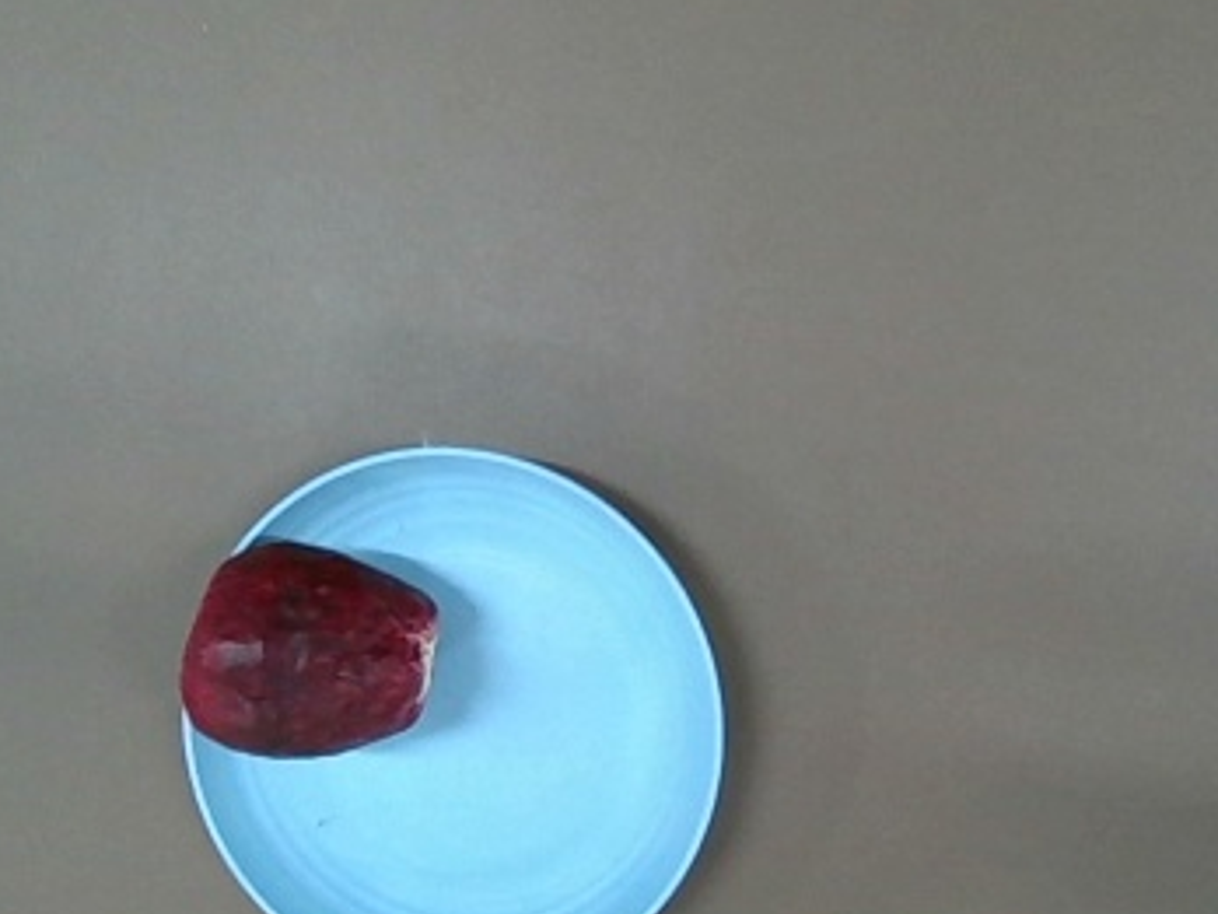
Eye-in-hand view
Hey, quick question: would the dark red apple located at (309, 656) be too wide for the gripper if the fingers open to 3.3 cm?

yep

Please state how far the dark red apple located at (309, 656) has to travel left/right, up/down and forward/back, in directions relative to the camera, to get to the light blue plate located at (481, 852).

right by 5 cm, down by 8 cm and forward by 6 cm

